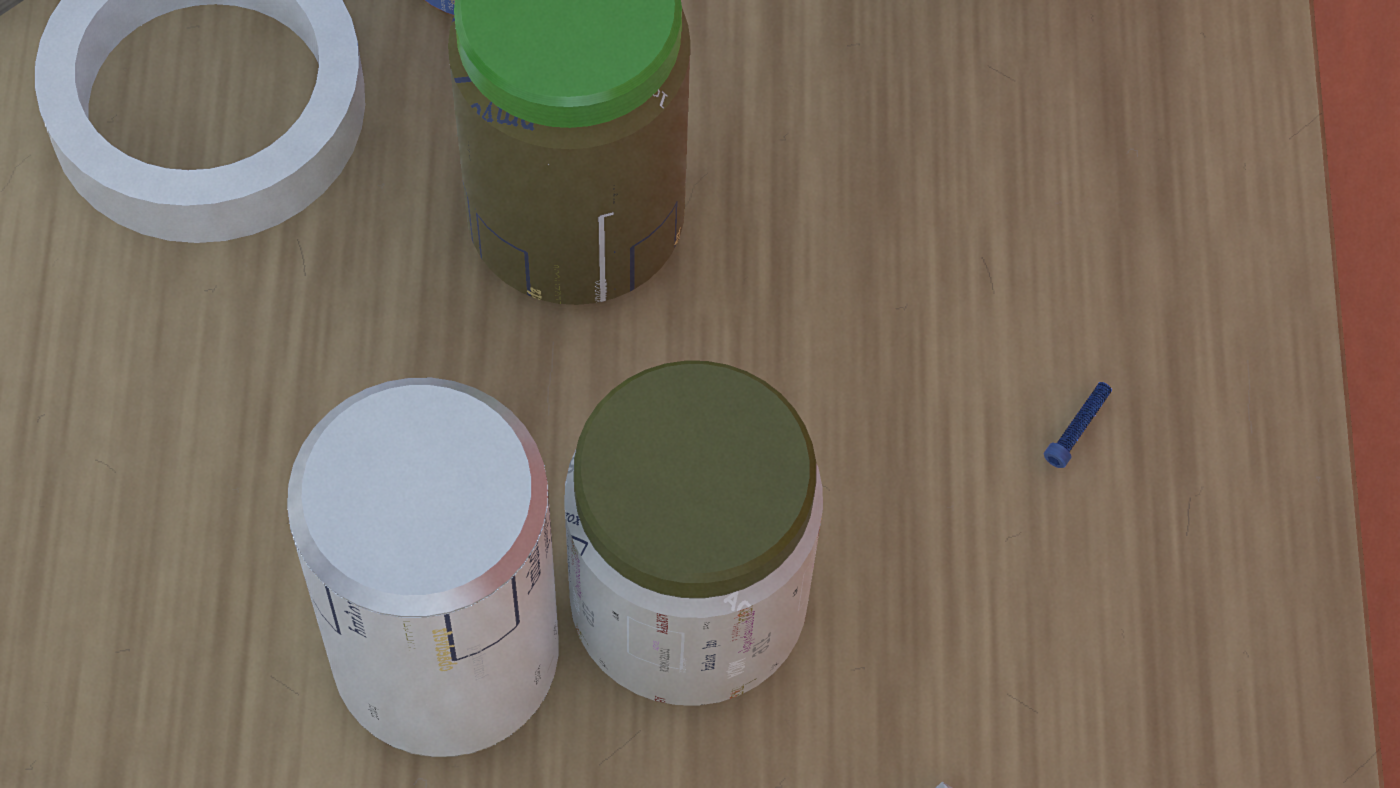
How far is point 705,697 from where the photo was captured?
2.612 ft

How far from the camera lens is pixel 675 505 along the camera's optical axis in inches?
28.69

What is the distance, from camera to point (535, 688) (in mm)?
785

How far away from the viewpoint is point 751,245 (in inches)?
34.36

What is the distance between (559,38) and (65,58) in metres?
0.192

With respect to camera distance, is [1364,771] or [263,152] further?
[263,152]

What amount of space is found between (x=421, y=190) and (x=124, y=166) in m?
0.092

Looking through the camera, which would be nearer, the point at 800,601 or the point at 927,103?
the point at 800,601

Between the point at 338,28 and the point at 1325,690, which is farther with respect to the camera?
the point at 338,28

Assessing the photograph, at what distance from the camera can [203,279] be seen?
0.863m

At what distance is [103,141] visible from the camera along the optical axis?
2.808ft

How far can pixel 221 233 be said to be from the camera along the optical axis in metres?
0.865

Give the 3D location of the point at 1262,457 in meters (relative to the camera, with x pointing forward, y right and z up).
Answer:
(0.845, 0.171, -0.019)

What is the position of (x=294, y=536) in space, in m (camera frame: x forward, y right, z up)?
(0.700, -0.102, -0.036)

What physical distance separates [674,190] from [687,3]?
0.347 ft

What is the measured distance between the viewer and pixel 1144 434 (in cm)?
84.8

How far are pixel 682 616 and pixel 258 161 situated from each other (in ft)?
0.719
